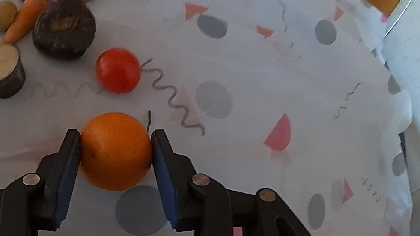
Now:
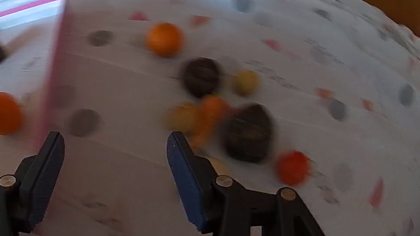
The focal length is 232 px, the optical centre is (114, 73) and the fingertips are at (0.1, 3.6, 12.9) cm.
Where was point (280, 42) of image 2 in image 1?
out of view
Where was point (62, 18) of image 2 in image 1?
out of view
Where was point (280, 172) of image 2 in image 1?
[99, 73]
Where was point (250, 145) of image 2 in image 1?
[54, 36]
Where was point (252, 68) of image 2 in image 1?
out of view
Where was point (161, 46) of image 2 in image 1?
out of view
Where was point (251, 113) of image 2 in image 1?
[62, 5]
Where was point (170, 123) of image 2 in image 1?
out of view
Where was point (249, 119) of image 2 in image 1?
[58, 10]
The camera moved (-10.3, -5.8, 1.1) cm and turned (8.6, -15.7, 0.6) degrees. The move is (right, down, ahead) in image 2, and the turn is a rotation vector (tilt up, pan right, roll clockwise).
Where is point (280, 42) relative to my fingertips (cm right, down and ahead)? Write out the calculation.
Same point in image 1: out of view, so can't triangulate
Depth by eye ≈ 24.2 cm
Right of the camera ≈ 21.5 cm
Down from the camera ≈ -4.0 cm
From the fingertips = (right, down, depth) - fingertips = (21.5, -4.0, 24.2) - (0.1, 3.6, 12.9) = (21.4, -7.6, 11.3) cm
Between the fingers? no
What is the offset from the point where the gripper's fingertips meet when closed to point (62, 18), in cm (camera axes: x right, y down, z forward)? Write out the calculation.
Same point in image 1: out of view, so can't triangulate
Depth by eye ≈ 29.5 cm
Right of the camera ≈ -6.9 cm
Down from the camera ≈ -7.3 cm
From the fingertips = (right, down, depth) - fingertips = (-6.9, -7.3, 29.5) - (0.1, 3.6, 12.9) = (-7.0, -10.9, 16.6) cm
Between the fingers? no
